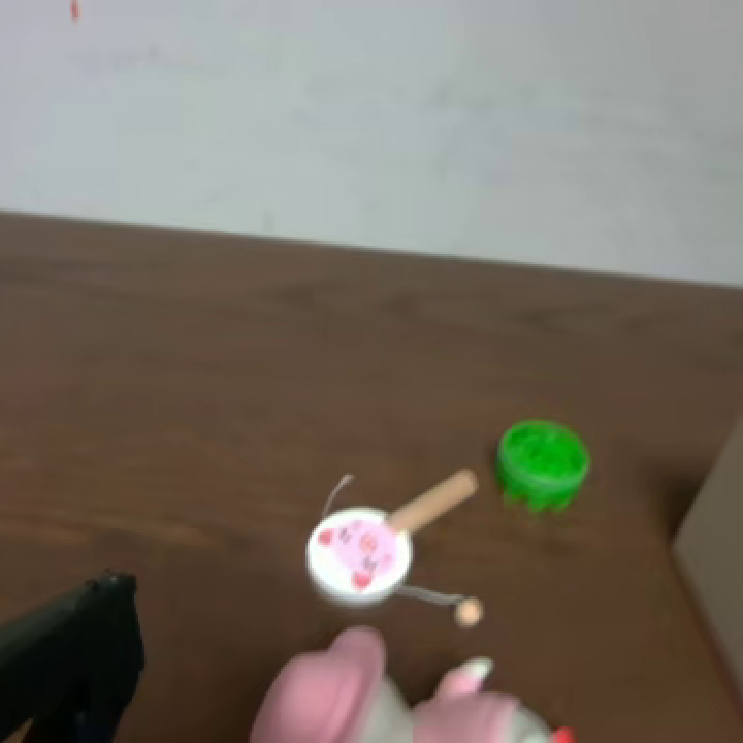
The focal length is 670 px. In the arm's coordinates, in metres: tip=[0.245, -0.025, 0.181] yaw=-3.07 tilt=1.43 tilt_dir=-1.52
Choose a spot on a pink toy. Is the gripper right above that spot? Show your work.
Pink toy: at (333, 702)
Going straight down, the gripper lands: below the picture
Offset right in the picture ≈ -0.015 m
Offset up in the picture ≈ 0.062 m
Picture right, in the arm's axes = (cos(yaw), sin(yaw)) = (cos(-3.07), sin(-3.07)) = (-0.997, -0.072)
Picture up, in the arm's axes = (-sin(yaw), cos(yaw)) = (0.072, -0.997)
Move = offset right × picture right + offset up × picture up = -0.015 × (-0.997, -0.072) + 0.062 × (0.072, -0.997) = (0.019, -0.061) m
New position = tip + move = (0.245, -0.025) + (0.019, -0.061) = (0.264, -0.086) m
Distance to move = √(0.019² + (-0.061)²) = 0.064 m
Lined up (within 0.02 m)? 0.064 ≥ 0.02, so no
